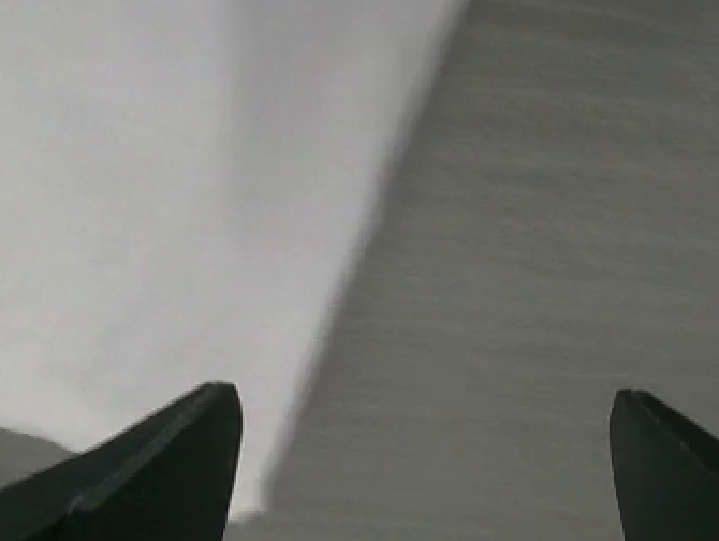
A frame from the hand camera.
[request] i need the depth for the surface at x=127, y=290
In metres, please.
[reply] Approximately 0.261 metres
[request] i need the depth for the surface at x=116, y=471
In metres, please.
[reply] Approximately 0.101 metres
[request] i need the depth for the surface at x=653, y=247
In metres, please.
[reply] Approximately 0.276 metres
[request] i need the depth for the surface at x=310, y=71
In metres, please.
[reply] Approximately 0.243 metres
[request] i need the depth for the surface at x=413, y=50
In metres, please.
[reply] Approximately 0.244 metres
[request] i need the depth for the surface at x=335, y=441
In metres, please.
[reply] Approximately 0.318 metres
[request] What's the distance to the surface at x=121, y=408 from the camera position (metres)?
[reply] Approximately 0.271 metres
